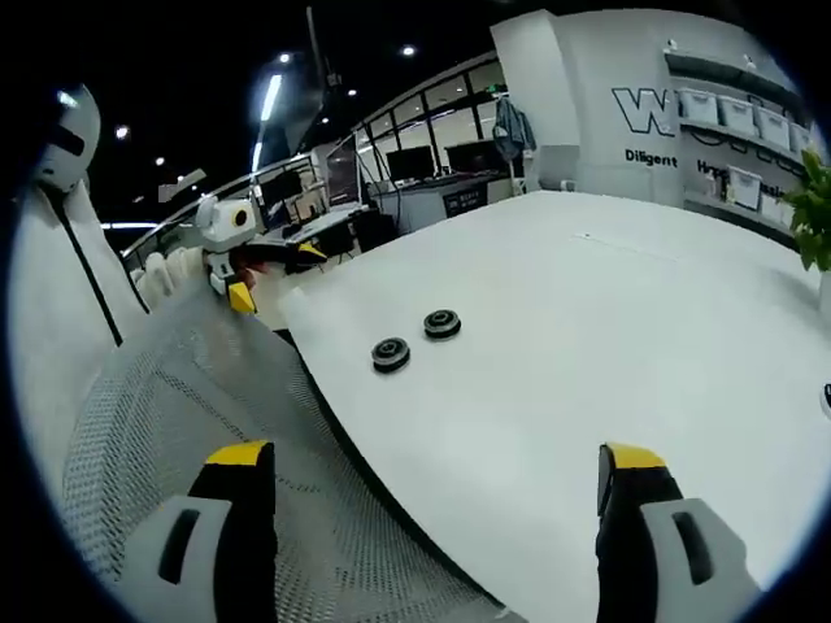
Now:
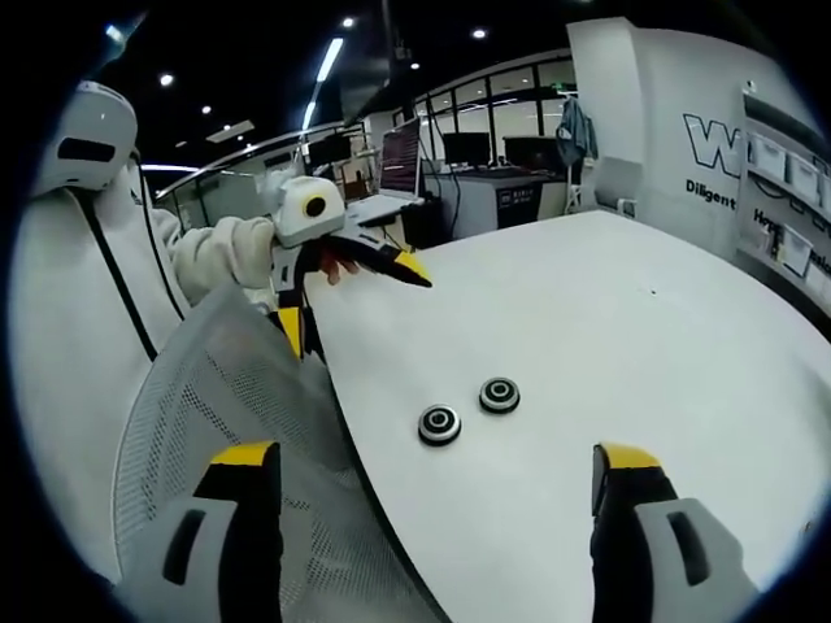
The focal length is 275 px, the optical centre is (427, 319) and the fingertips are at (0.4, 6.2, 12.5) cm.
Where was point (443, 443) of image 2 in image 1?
[394, 367]
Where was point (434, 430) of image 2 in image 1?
[385, 356]
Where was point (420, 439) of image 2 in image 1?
[373, 367]
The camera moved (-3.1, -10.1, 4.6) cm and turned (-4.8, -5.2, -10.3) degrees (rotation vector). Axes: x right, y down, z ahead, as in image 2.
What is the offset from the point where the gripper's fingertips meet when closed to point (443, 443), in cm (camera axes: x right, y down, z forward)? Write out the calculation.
Match in image 1: (394, 367)
Lens distortion: too large to triangulate
Depth: about 25.2 cm
Right of the camera: about 1.6 cm
Down from the camera: about 12.3 cm
From the fingertips = (right, down, depth) - fingertips = (1.6, 12.3, 25.2) - (0.4, 6.2, 12.5) = (1.2, 6.1, 12.7) cm
Between the fingers? no
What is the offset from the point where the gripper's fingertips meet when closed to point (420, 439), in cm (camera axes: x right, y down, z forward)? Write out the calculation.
Match in image 1: (373, 367)
Lens distortion: small
Without the rotation = (373, 367) rotated by (4.8, 5.2, 10.3) degrees = (393, 335)
Disparity in y = 335 - 439 = -104 px
Pixels from centre = 335 - 319 = 16 px
Depth = (focal length * move down - pixels from centre * move ahead) / disparity = (275 * (-10.1) - 16 * 4.6) / (-104) = (-2777.5 - 73.6) / (-104) = -2851.1 / (-104) = 27.4 cm
Right of the camera: about -0.8 cm
Down from the camera: about 12.9 cm
From the fingertips = (right, down, depth) - fingertips = (-0.8, 12.9, 27.4) - (0.4, 6.2, 12.5) = (-1.2, 6.7, 14.9) cm
Between the fingers? no
